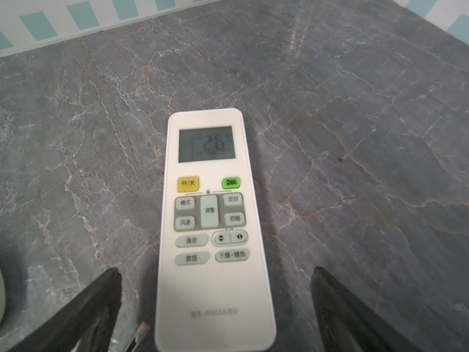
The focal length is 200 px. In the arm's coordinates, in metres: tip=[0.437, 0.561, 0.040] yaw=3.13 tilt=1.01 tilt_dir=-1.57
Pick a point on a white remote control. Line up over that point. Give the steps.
White remote control: pixel (213, 306)
Where the gripper would land: (213, 282)
Error right in the image ≈ 0.000 m
Error up in the image ≈ -0.010 m
Image right, in the arm's axes = (cos(yaw), sin(yaw)) = (cos(3.13), sin(3.13)) = (-1.000, 0.012)
Image up, in the arm's axes = (-sin(yaw), cos(yaw)) = (-0.012, -1.000)
Move = error right * image right + error up * image up = 0.000 * (-1.000, 0.012) + (-0.010) * (-0.012, -1.000) = (0.000, 0.010) m
Goal = tip + move = (0.437, 0.561) + (0.000, 0.010) = (0.437, 0.571) m
Length of the move = sqrt(0.000^2 + 0.010^2) = 0.010 m
Already lined up (within 0.02 m)? 0.010 < 0.02, so yes
